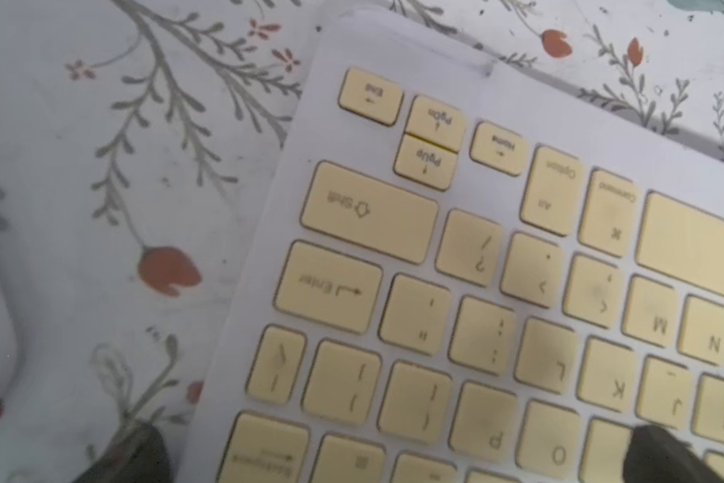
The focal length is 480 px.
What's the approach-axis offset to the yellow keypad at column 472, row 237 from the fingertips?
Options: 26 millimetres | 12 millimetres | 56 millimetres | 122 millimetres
26 millimetres
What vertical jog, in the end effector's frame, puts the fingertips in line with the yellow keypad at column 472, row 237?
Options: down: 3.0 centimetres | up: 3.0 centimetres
up: 3.0 centimetres
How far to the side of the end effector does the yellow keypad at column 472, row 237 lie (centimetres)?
Right: 1.2 centimetres.
